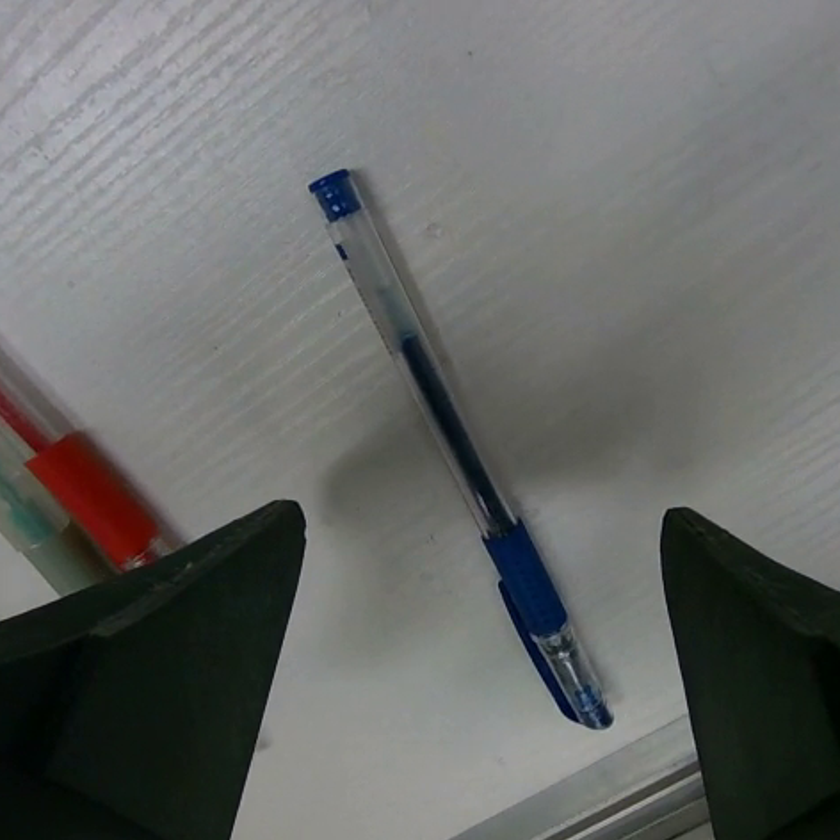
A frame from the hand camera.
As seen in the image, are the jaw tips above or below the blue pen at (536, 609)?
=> above
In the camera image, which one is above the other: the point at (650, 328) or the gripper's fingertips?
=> the point at (650, 328)
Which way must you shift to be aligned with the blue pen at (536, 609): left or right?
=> right
